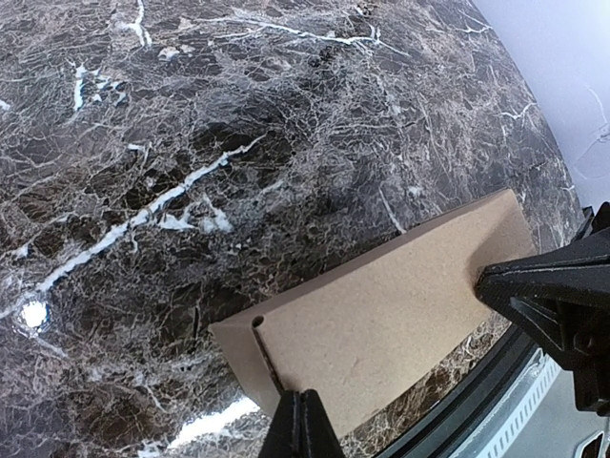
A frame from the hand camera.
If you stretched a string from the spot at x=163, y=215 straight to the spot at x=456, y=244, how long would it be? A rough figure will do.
6 in
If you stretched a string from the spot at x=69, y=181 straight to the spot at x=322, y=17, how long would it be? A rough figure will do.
11 in
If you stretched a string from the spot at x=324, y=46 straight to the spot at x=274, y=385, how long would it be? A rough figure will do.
11 in
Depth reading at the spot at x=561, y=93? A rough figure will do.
18 in
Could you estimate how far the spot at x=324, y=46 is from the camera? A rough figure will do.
10 in
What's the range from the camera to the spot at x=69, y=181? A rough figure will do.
6 in
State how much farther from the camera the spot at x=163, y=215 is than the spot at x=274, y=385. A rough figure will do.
3 in
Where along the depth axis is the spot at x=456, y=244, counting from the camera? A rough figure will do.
5 in
